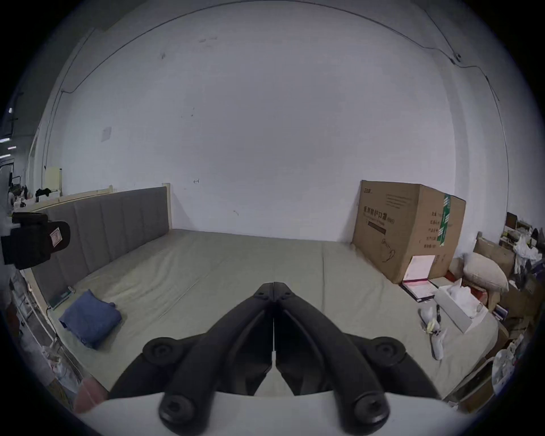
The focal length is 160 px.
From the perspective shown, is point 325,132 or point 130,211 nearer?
point 130,211

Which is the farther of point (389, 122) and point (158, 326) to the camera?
point (389, 122)

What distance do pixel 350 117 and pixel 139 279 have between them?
1.608m

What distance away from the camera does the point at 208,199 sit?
1.162 metres

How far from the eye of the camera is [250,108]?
0.994m

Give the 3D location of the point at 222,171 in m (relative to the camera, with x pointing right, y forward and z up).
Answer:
(-0.361, 1.110, 0.341)

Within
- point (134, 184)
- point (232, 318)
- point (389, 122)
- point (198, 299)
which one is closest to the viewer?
point (232, 318)

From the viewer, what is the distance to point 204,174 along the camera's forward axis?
44.11 inches

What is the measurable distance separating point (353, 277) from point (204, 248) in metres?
0.829

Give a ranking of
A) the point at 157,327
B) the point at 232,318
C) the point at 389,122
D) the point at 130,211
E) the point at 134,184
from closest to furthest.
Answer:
the point at 232,318
the point at 157,327
the point at 130,211
the point at 389,122
the point at 134,184

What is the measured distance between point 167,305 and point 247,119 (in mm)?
1181

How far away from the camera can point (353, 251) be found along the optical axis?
1008mm

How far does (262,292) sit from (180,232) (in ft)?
4.114

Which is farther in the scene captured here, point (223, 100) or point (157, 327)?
point (223, 100)

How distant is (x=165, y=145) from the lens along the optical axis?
107.1 cm

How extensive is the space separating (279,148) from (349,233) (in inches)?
32.91

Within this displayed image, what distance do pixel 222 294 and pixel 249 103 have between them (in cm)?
120.7

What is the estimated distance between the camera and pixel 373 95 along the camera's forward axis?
2.920ft

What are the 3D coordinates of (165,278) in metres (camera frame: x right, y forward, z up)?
(-0.457, 0.558, -0.255)

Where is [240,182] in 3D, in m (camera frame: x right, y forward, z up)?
(-0.231, 1.124, 0.254)

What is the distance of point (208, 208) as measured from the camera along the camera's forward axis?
1.178 metres

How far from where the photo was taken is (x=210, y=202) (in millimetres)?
1167

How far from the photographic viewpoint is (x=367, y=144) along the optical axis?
100.4 cm
